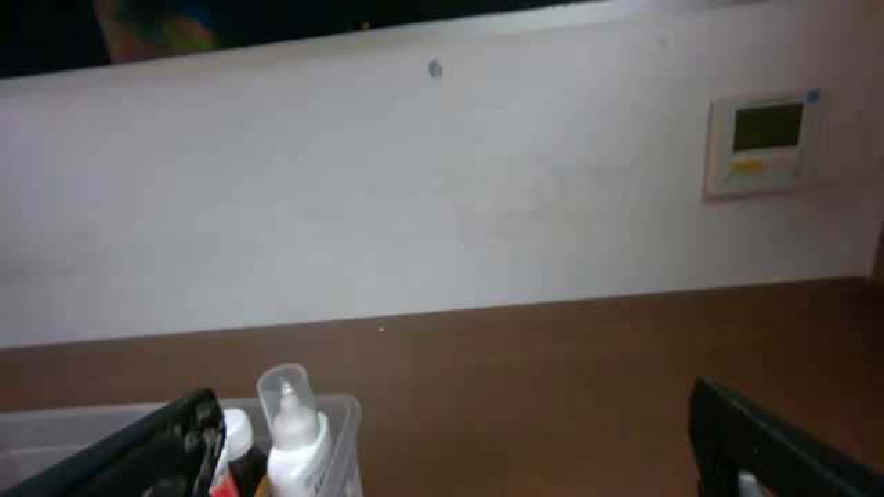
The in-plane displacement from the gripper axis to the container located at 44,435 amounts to 31.5 cm left and 21.3 cm down.
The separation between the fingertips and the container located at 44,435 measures 42.3 cm.
